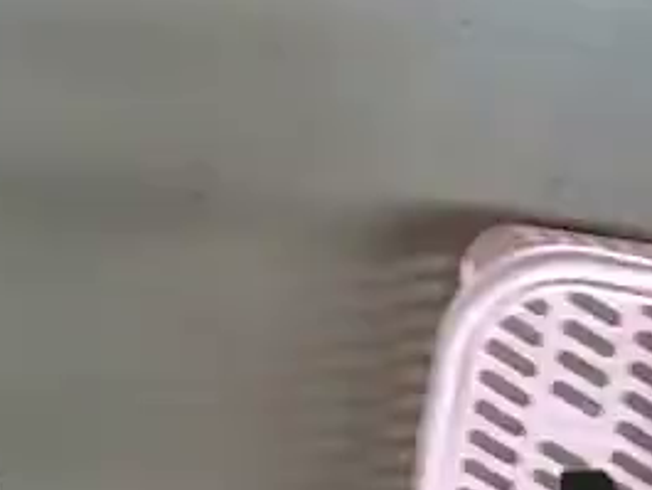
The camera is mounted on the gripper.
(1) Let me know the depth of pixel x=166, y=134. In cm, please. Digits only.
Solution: 51.8
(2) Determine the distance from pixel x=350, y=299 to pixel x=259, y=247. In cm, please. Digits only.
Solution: 5.8
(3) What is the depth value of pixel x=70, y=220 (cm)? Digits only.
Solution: 53.3
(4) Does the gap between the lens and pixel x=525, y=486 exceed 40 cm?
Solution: yep
